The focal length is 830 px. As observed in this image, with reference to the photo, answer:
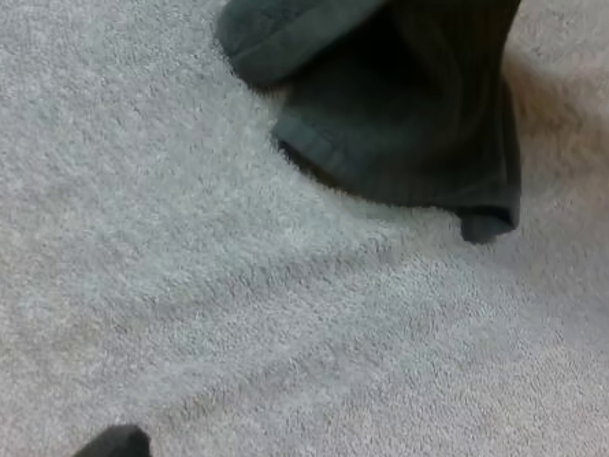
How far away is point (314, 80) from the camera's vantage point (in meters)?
0.42

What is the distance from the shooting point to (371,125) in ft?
1.35

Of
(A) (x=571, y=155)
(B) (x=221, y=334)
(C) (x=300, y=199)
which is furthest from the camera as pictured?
(A) (x=571, y=155)

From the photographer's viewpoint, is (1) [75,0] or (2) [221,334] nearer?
(2) [221,334]

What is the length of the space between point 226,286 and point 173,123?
8.4cm

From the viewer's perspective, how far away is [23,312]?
0.33 m

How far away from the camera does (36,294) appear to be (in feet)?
1.11

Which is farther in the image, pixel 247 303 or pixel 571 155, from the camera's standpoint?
pixel 571 155

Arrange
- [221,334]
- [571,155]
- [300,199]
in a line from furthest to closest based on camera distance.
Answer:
[571,155]
[300,199]
[221,334]

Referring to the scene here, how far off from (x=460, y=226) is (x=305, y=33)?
12.0 cm

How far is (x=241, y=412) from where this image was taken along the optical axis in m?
0.34

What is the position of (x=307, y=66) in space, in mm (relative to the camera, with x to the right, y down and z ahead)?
(2, -81, 422)

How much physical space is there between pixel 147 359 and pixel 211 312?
34 millimetres

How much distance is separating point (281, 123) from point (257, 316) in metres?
0.10

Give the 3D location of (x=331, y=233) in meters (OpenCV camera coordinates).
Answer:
(0.013, 0.002, 0.391)

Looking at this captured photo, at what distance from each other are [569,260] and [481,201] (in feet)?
0.19

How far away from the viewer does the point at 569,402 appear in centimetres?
38.7

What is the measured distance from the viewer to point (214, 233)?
1.225ft

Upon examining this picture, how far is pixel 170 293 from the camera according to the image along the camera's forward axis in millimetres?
355

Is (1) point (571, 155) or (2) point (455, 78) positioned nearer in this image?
(2) point (455, 78)

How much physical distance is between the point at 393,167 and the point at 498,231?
64mm

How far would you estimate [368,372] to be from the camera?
0.36m

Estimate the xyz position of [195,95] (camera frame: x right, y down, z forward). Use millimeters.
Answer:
(-51, -63, 404)
